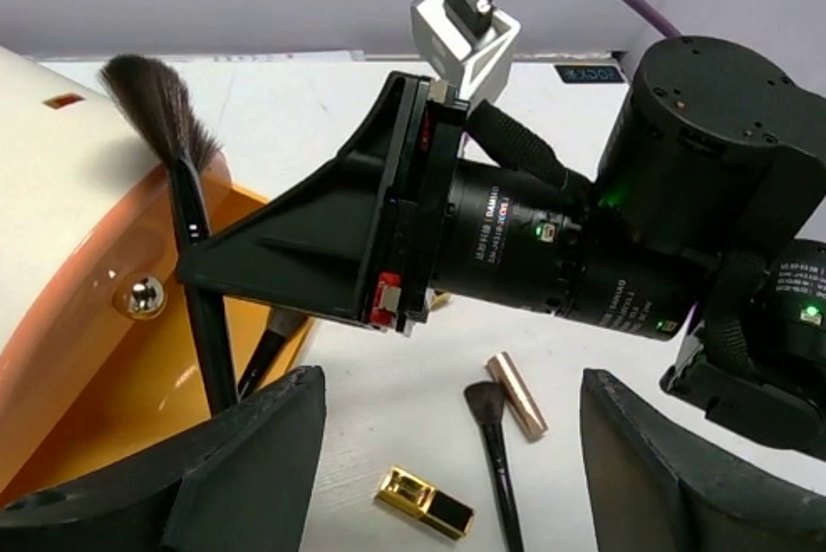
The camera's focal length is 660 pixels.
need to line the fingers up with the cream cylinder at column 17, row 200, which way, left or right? Left.
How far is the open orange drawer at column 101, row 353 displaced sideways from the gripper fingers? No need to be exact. Left: 173 mm.
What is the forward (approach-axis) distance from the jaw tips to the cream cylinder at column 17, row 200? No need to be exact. 116 mm.
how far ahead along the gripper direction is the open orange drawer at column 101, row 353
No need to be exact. 98 mm.
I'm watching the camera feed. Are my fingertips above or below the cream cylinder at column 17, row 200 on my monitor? Below.
